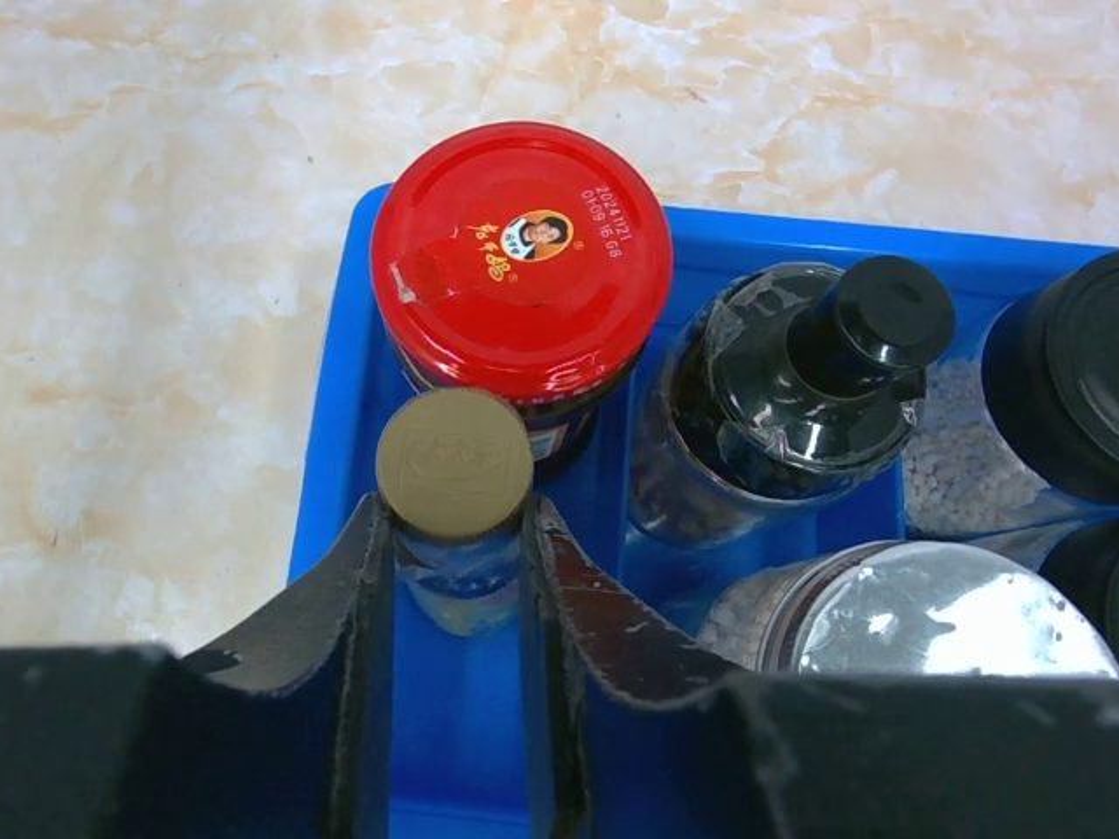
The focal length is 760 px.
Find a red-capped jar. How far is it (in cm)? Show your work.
Position in the image: (521, 249)
Opposite edges: (392, 189), (639, 351)
Size in pixels = √((639 - 392)² + (351 - 189)²) = 295 px
Real size ≈ 6.3 cm
Depth = focal length · real size / size in pixels = 760 · 6.3 / 295 = 16.2 cm
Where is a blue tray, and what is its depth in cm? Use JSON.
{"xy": [460, 733], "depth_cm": 26.7}
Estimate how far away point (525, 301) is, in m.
0.15
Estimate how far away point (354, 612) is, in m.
0.09
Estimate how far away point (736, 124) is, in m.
0.33
